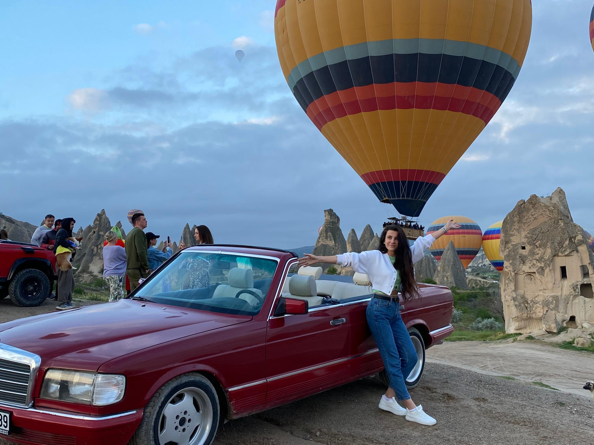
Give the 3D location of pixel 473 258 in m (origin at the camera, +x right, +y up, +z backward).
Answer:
(23.80, -4.82, -69.22)

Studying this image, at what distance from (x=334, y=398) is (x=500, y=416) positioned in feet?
5.92

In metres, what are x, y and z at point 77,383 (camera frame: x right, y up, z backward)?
(-1.42, -1.04, -3.29)

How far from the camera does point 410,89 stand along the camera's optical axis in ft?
72.4

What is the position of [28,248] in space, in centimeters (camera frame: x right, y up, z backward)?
(-607, -59, -1148)

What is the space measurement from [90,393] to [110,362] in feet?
0.73

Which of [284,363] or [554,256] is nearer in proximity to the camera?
[284,363]

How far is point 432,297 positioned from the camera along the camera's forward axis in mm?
6634

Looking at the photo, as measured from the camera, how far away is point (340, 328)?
5.08 metres

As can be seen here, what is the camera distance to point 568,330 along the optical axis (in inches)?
738

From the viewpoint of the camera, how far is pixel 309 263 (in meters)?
4.99

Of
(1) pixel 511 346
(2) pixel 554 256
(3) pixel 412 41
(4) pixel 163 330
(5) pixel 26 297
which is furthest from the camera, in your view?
(2) pixel 554 256

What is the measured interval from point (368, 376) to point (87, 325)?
3.98 metres

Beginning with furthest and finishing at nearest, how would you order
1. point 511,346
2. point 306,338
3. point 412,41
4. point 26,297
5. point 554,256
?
point 554,256 → point 412,41 → point 511,346 → point 26,297 → point 306,338

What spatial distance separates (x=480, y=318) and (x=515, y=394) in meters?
33.8

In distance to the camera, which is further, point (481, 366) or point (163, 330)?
point (481, 366)

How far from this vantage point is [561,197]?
85.3 feet

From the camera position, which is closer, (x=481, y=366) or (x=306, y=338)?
(x=306, y=338)

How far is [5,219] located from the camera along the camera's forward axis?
37750mm

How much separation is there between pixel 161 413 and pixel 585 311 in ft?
82.9

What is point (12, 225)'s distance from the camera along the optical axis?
3664 centimetres

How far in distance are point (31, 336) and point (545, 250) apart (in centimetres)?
2588

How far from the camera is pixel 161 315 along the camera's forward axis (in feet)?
14.0
